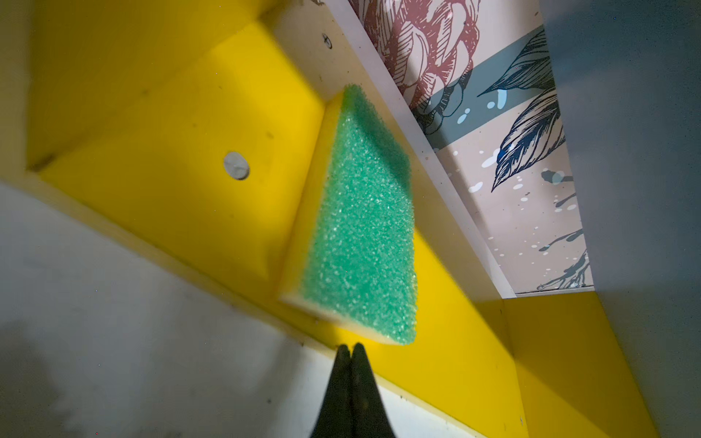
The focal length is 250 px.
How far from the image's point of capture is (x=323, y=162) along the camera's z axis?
0.115 meters

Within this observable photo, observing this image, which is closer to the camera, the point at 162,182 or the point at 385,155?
the point at 162,182

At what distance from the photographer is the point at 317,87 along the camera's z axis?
14.6 centimetres

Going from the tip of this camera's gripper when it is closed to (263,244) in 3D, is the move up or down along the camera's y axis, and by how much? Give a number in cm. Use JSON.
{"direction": "up", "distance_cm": 4.0}

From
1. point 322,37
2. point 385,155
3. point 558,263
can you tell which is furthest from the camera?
point 558,263

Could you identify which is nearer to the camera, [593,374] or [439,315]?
[439,315]

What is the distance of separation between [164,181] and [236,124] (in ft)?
0.116

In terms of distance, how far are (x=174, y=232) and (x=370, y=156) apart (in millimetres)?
94

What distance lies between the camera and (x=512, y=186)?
0.460 meters

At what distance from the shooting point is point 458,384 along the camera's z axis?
0.195m

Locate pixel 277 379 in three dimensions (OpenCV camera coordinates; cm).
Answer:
(-2.7, 5.9, 9.4)

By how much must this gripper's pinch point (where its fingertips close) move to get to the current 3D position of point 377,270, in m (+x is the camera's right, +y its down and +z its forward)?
(0.013, -0.028, 0.013)

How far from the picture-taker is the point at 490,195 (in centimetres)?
47.9

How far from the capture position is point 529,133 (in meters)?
0.388

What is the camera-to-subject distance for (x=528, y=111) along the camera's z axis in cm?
36.4

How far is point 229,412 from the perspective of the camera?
0.259 ft

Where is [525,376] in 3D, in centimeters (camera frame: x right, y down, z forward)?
(25.3, 21.8, 35.3)

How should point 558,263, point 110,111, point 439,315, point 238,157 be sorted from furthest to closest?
point 558,263
point 439,315
point 238,157
point 110,111

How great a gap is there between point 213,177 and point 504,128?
1.425 feet

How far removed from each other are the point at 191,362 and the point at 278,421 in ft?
0.129

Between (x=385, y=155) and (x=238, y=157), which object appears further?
(x=385, y=155)

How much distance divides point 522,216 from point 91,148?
616mm

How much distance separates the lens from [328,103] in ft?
0.486

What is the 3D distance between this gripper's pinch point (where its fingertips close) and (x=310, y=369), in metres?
0.023

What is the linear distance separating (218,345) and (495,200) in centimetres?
52.9

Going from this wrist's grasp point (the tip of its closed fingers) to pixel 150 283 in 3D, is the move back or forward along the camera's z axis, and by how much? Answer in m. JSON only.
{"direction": "back", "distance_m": 0.022}

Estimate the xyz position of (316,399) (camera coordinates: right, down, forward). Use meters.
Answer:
(-0.014, 0.074, 0.105)
